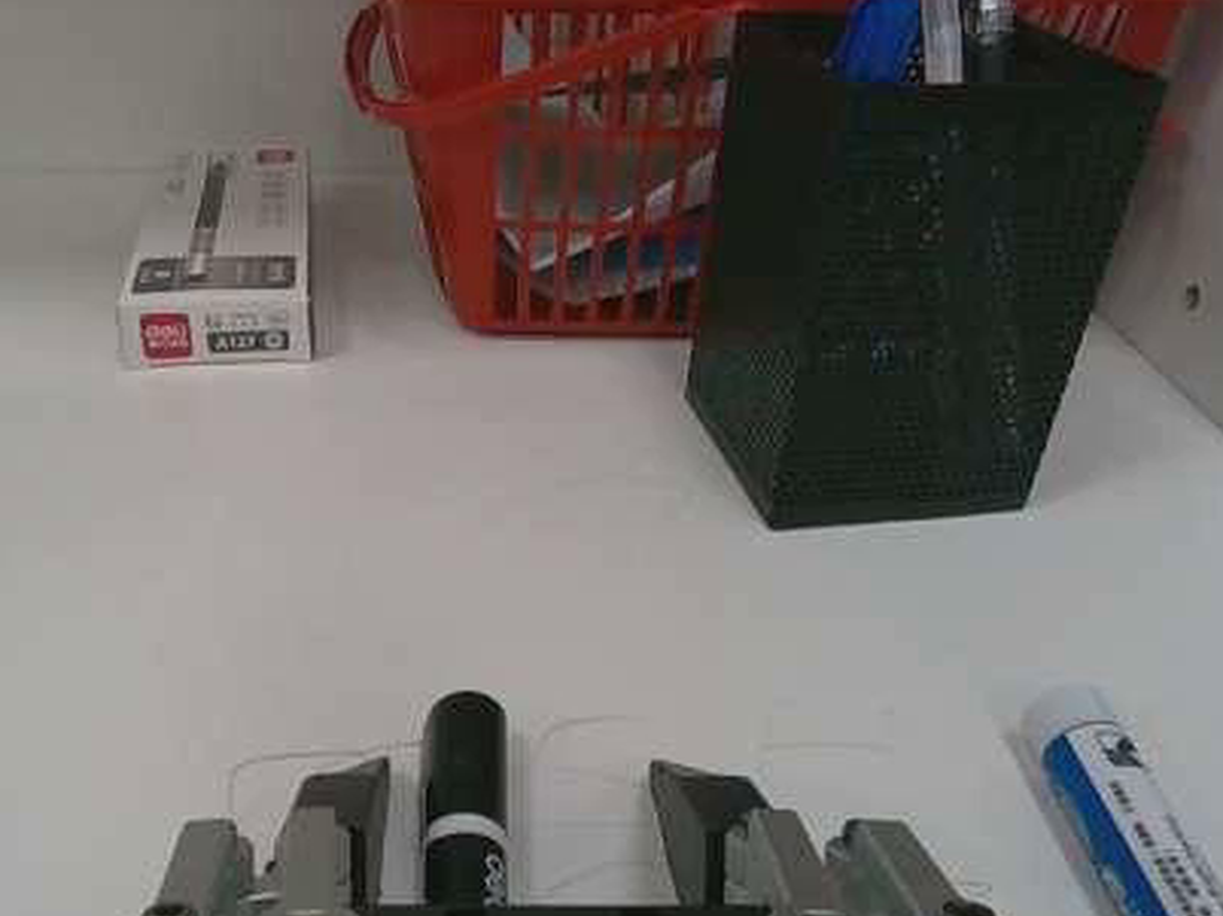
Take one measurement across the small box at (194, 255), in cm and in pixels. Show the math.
Physical size ~ 5.7 cm
Opposite edges: (130, 258), (309, 252)
Apparent size = sqrt((309 - 130)**2 + (258 - 252)**2) = 179 px
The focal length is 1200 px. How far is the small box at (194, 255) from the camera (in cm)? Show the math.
Distance = focal length * physical size / apparent size = 1200 * 5.7 / 179 = 38.2 cm
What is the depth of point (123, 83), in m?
0.495
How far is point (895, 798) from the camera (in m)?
0.230
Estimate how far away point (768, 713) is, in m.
0.249
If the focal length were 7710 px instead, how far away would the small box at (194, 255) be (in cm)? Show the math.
Distance = focal length * physical size / apparent size = 7710 * 5.7 / 179 = 245.5 cm
